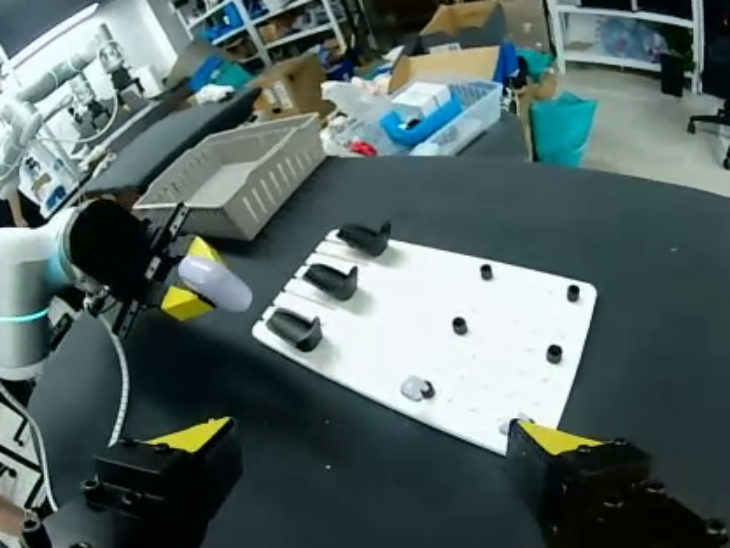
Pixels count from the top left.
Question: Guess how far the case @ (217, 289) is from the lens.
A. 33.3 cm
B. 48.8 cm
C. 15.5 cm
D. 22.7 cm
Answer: D

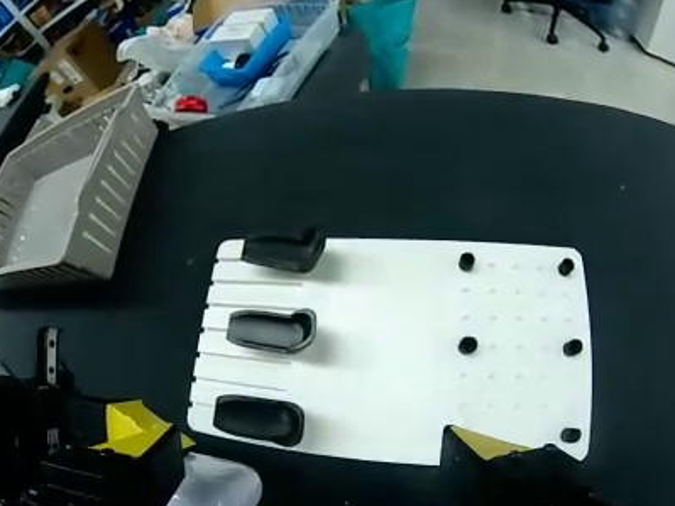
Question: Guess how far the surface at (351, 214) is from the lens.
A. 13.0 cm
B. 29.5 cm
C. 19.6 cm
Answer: B

